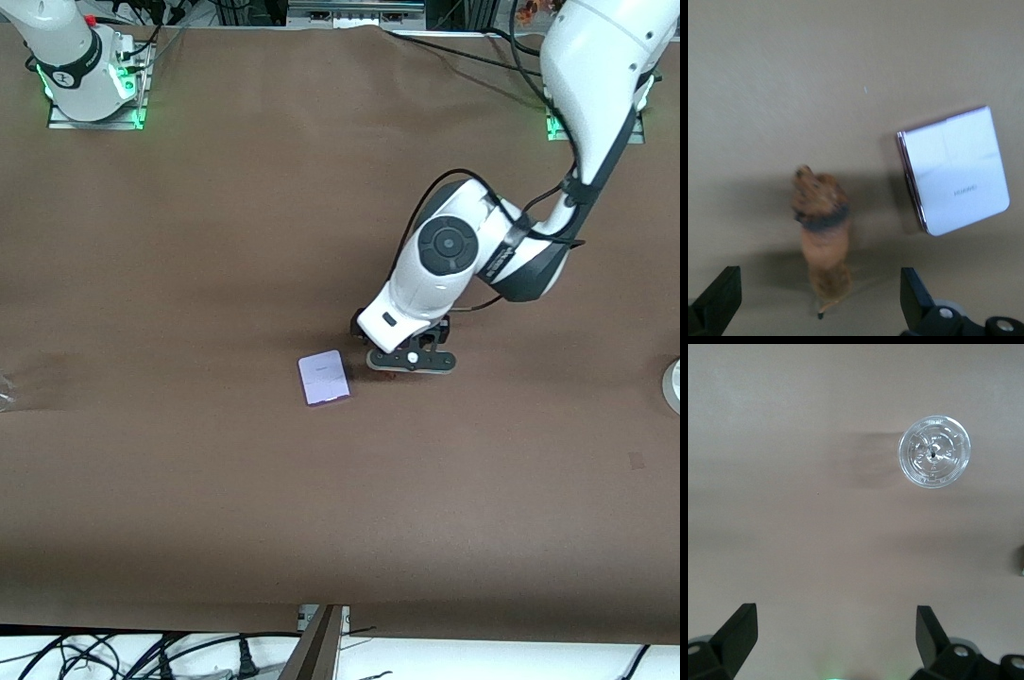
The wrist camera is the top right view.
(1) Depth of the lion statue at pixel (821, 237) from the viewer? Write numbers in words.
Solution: Seventeen centimetres.
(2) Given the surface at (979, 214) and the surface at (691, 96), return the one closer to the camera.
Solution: The surface at (691, 96).
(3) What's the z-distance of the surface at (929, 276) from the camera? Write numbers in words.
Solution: Twenty-four centimetres.
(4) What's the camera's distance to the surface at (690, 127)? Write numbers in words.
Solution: Nineteen centimetres.
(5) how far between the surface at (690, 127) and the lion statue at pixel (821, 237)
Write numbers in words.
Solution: Thirteen centimetres.
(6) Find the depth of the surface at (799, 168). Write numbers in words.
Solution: Twenty centimetres.
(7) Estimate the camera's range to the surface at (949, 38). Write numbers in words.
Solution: Twenty-two centimetres.
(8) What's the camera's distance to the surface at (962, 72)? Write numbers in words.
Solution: Twenty-two centimetres.
